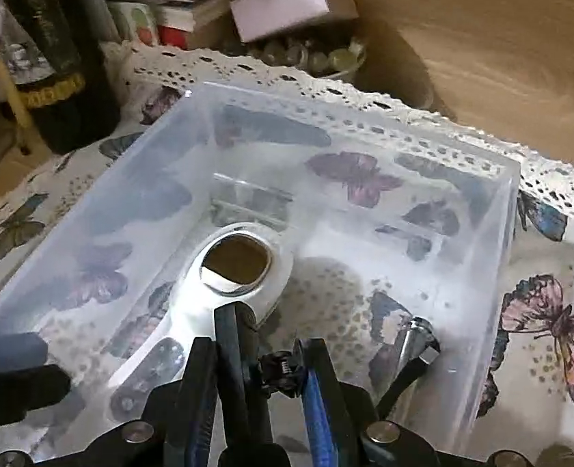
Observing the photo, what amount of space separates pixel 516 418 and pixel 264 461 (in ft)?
0.431

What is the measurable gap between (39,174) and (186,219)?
0.150 meters

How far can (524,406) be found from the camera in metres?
0.163

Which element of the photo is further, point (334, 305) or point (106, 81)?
point (106, 81)

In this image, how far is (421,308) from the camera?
20.0cm

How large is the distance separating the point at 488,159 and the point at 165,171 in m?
0.148

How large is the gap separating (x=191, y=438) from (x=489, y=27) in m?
0.320

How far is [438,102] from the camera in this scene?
0.328 metres

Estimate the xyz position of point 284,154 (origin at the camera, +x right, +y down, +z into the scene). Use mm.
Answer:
(-1, -42, 221)

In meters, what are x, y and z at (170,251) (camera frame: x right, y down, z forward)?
(-0.063, 0.009, 0.223)

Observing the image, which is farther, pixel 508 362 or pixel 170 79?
pixel 170 79

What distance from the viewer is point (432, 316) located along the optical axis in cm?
19.7

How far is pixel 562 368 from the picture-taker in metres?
0.173

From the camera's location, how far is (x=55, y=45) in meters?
0.241

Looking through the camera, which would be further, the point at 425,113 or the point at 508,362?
the point at 425,113

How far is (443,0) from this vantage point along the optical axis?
10.49 inches

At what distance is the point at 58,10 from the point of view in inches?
9.04
